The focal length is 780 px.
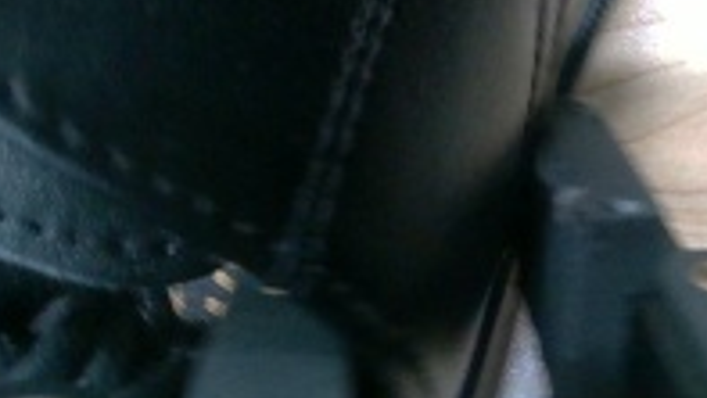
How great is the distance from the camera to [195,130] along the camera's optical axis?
0.201ft

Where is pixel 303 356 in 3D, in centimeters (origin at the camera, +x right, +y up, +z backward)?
(-0.4, -1.3, -6.7)

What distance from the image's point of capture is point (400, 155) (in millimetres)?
69

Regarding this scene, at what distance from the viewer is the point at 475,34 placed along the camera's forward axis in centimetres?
7.1

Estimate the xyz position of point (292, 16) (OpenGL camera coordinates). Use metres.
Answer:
(-0.005, 0.015, -0.061)

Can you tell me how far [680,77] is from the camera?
0.126 meters

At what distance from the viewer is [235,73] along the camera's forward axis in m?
0.061

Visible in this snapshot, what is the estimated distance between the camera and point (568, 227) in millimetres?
75

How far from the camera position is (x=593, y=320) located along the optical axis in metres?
0.076

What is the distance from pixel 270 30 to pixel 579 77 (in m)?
0.084

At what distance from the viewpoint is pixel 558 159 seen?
85 mm

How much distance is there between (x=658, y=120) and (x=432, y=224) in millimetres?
72

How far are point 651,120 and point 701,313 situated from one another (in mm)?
71

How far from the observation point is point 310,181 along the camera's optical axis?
66mm

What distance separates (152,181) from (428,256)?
28mm

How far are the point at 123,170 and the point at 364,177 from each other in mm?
20

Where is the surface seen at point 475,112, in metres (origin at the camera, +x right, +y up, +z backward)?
(0.012, 0.008, -0.075)

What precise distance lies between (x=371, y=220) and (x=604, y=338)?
2.6 cm
